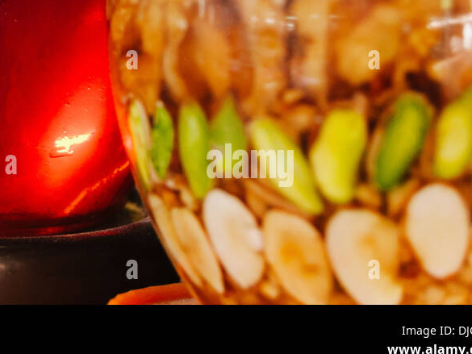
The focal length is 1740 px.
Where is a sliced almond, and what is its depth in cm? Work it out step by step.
Position in the image: (365, 256)
Opposite edges: (346, 210), (385, 304)
Apparent size = √((385 − 346)² + (304 − 210)²) = 102 px
Actual size ≈ 1.7 cm
Distance from the camera = focal length × actual size ÷ apparent size = 1740 × 1.7 ÷ 102 = 29.0 cm
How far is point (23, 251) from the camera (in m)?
0.36
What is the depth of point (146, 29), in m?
0.31
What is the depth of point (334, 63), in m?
0.29
